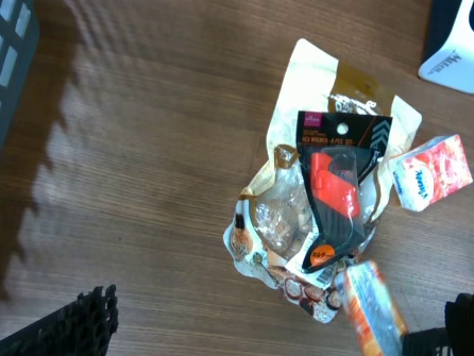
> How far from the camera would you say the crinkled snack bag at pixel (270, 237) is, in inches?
11.4 inches.
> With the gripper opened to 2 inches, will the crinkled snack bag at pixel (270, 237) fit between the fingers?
No.
